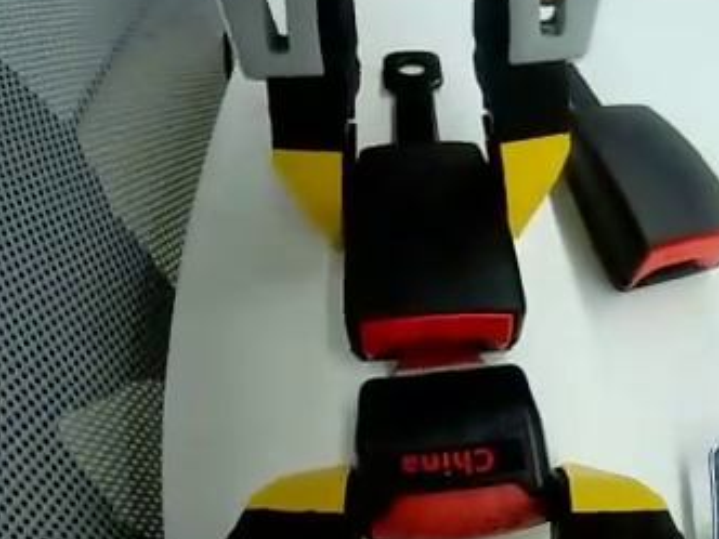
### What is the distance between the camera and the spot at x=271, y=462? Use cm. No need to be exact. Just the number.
14

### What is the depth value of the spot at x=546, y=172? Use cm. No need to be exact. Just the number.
13

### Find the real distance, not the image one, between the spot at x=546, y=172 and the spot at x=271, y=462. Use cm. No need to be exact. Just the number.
13

